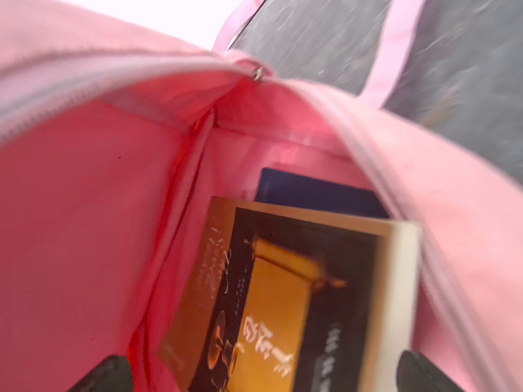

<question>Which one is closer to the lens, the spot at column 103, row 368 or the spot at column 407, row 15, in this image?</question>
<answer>the spot at column 103, row 368</answer>
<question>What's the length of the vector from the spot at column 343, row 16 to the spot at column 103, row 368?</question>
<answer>about 30.3 cm</answer>
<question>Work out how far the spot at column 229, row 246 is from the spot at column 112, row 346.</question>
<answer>about 13.3 cm</answer>
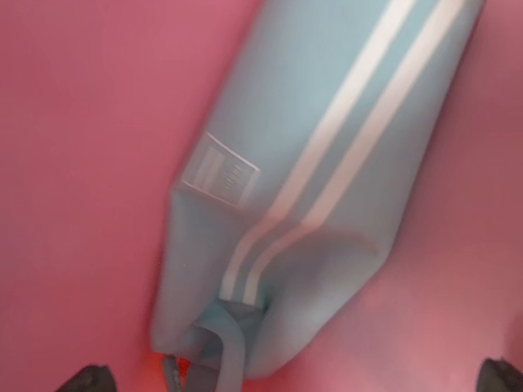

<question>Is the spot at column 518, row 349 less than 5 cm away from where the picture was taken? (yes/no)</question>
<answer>no</answer>
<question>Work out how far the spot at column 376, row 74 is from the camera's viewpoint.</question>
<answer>about 11.6 cm</answer>
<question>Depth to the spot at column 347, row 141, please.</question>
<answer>about 12.4 cm</answer>
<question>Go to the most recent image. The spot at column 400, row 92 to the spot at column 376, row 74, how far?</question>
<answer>about 0.9 cm</answer>
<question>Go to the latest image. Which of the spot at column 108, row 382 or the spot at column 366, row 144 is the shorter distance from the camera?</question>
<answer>the spot at column 108, row 382</answer>
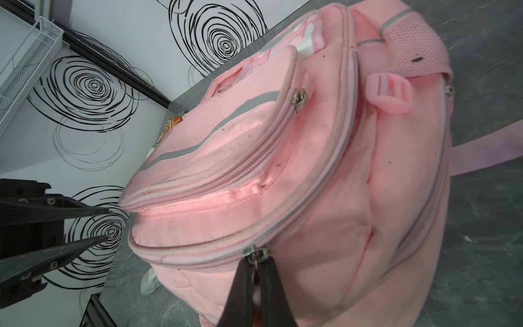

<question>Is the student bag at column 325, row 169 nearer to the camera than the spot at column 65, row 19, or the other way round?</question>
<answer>the student bag at column 325, row 169</answer>
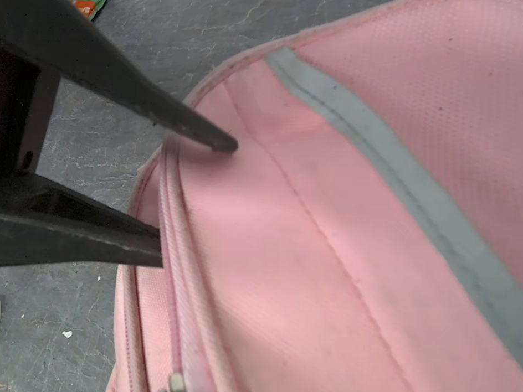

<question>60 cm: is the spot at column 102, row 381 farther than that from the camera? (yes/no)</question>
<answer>no</answer>
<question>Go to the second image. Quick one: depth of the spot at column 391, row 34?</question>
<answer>about 11.1 cm</answer>
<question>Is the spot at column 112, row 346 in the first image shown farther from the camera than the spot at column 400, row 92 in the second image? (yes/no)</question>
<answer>yes</answer>
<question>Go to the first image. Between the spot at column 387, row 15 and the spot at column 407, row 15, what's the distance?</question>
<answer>about 2.0 cm</answer>
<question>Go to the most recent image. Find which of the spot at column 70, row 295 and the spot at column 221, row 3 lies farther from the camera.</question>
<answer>the spot at column 221, row 3</answer>
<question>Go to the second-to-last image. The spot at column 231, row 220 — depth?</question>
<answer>about 10.2 cm</answer>
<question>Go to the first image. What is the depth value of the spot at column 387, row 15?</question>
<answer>about 23.7 cm</answer>
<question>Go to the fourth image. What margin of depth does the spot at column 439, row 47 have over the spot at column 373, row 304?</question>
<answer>about 6.6 cm</answer>
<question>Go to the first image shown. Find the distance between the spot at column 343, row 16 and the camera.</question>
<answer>about 27.5 cm</answer>
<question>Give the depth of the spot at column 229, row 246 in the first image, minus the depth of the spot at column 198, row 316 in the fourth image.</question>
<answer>11.2 cm</answer>
